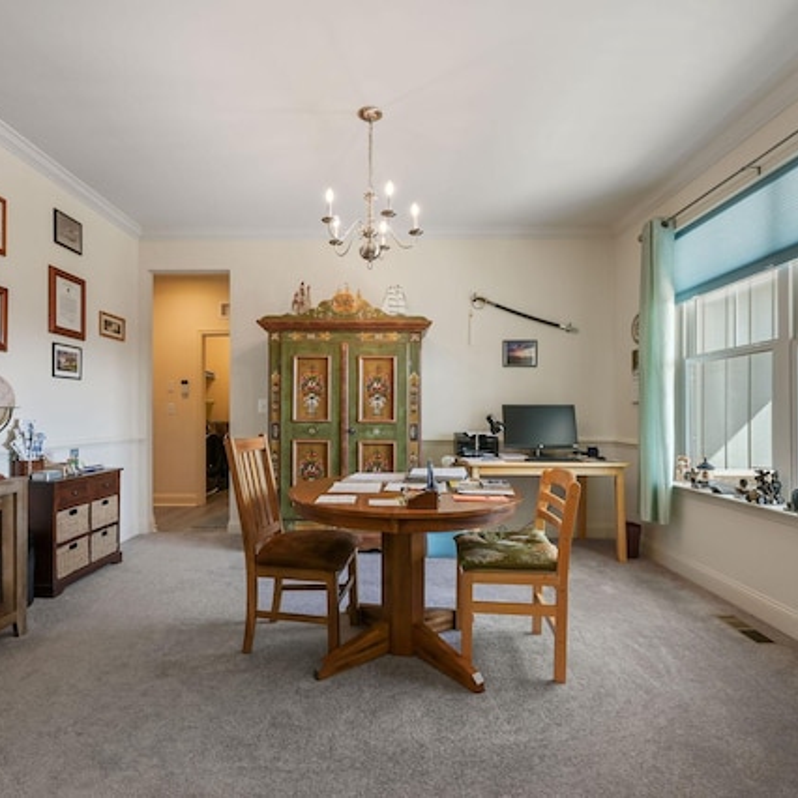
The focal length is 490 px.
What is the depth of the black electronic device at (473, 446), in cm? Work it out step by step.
Endpoints: (454, 444), (499, 444)
Physical span ≈ 39.0 cm
Apparent span = 499 − 454 = 45 px
Depth = focal length × physical span ÷ apparent span = 490 × 39.0 ÷ 45 = 424.7 cm
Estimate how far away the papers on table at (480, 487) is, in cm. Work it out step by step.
Endpoints: (453, 487), (513, 489)
Physical span ≈ 27.7 cm
Apparent span = √((513 − 453)² + (489 − 487)²) = 60 px
Depth = focal length × physical span ÷ apparent span = 490 × 27.7 ÷ 60 = 226.2 cm
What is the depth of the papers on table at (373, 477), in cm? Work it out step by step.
Endpoints: (344, 478), (405, 478)
Physical span ≈ 33.1 cm
Apparent span = 405 − 344 = 61 px
Depth = focal length × physical span ÷ apparent span = 490 × 33.1 ÷ 61 = 265.9 cm
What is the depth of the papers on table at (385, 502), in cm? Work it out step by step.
Endpoints: (367, 502), (404, 502)
Physical span ≈ 15.3 cm
Apparent span = 404 − 367 = 37 px
Depth = focal length × physical span ÷ apparent span = 490 × 15.3 ÷ 37 = 202.6 cm
